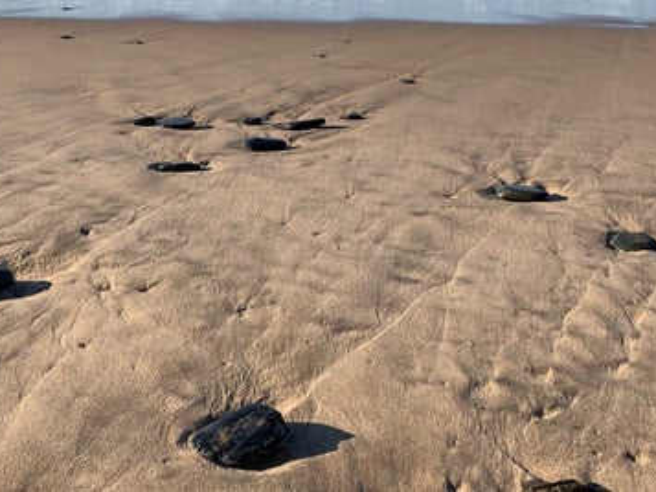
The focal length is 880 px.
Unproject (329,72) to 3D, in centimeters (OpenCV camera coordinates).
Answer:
(1, -163, 835)

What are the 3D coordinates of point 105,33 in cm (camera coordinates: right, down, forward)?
(-291, -279, 1133)

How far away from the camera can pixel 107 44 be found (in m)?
10.2

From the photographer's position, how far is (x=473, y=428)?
8.41 feet

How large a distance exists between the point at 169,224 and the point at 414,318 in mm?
1300

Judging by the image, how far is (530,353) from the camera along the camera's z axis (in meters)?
2.97

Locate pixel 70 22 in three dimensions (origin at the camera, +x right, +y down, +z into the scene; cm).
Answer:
(-378, -329, 1266)

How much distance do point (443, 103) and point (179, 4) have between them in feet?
32.1

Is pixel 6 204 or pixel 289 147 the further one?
pixel 289 147

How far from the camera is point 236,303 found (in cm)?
319

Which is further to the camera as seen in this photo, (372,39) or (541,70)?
(372,39)

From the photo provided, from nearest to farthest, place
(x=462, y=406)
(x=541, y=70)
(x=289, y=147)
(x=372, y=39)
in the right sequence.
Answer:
(x=462, y=406) < (x=289, y=147) < (x=541, y=70) < (x=372, y=39)

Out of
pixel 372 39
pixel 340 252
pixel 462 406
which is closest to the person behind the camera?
pixel 462 406

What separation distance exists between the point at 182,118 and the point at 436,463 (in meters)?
4.11

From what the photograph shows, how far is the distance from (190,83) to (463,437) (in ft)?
18.7

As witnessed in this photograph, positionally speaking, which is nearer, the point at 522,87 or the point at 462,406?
the point at 462,406

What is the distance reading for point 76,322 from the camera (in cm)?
301

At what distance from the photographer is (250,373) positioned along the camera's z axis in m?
2.76

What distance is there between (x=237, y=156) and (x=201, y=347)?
93.0 inches

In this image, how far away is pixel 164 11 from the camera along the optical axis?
14.1m

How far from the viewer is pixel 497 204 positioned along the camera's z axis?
4.38m

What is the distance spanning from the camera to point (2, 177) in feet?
14.9

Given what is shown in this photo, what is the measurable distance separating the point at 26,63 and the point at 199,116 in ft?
10.8
